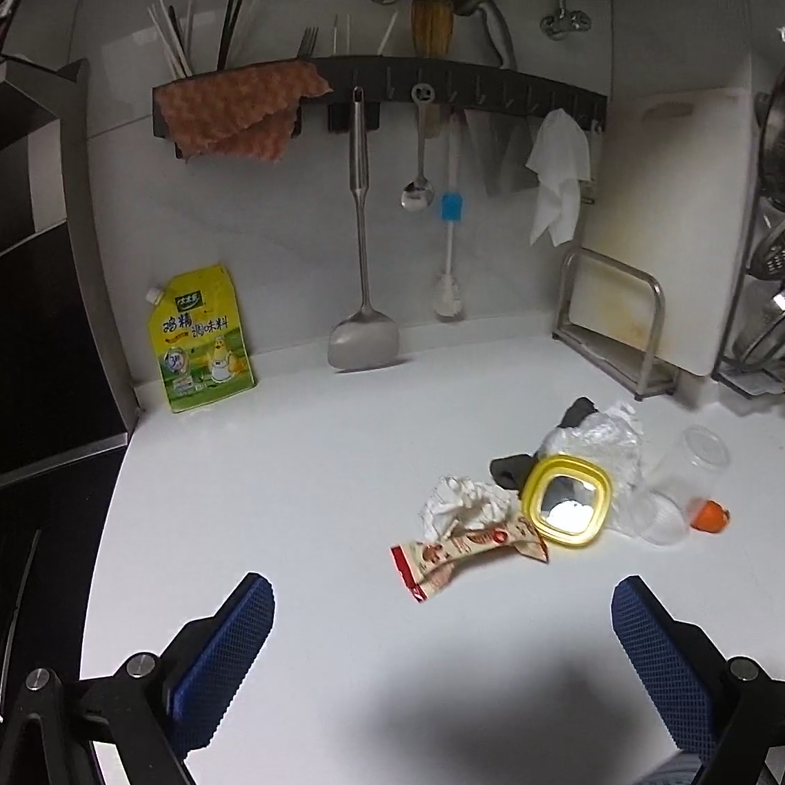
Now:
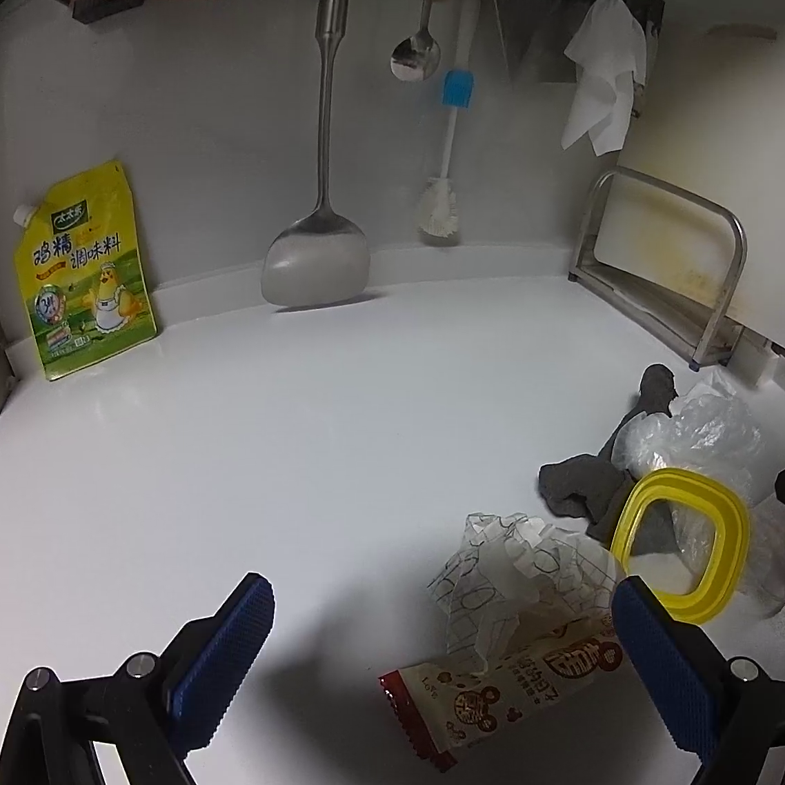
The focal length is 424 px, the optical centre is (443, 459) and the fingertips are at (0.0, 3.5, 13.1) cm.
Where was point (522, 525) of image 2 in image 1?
[467, 482]
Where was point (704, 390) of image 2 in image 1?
[612, 412]
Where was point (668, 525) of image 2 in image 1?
[565, 491]
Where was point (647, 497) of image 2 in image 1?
[549, 473]
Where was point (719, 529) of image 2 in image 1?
[596, 491]
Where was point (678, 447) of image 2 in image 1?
[573, 445]
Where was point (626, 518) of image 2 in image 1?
[532, 485]
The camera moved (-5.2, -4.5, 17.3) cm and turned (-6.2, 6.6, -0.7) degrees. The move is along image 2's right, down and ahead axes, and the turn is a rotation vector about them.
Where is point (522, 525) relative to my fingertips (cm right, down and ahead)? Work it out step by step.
In image 1: (467, 482)
Lens distortion: small
Corrected for the turn = (467, 482) rotated by (6.2, -6.6, 0.7) degrees = (418, 436)
Disparity in x = 418 - 522 = -104 px
Pixels from centre = 418 - 443 = -25 px
Depth = (focal length * move right - pixels from centre * move ahead) / disparity = (424 * (-5.2) - (-25) * 17.3) / (-104) = (-2204.8 - (-432.5)) / (-104) = -1772.3 / (-104) = 17.0 cm
Right of the camera = (x - centre x) * depth / focal length = (522 - 443) * 17.0 / 424 = 3.2 cm
Down from the camera = (y - centre y) * depth / focal length = (525 - 459) * 17.0 / 424 = 2.6 cm
Offset = (right, down, depth) - fingertips = (3.2, 2.6, 17.0) - (0.0, 3.5, 13.1) = (3.2, -0.9, 3.9) cm
Between the fingers? no
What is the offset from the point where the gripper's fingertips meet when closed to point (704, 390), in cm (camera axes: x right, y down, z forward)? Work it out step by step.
In image 1: (612, 412)
Lens distortion: too large to triangulate
Depth by eye: about 24.9 cm
Right of the camera: about 18.0 cm
Down from the camera: about -4.7 cm
Offset = (right, down, depth) - fingertips = (18.0, -4.7, 24.9) - (0.0, 3.5, 13.1) = (18.0, -8.2, 11.8) cm
Between the fingers? no
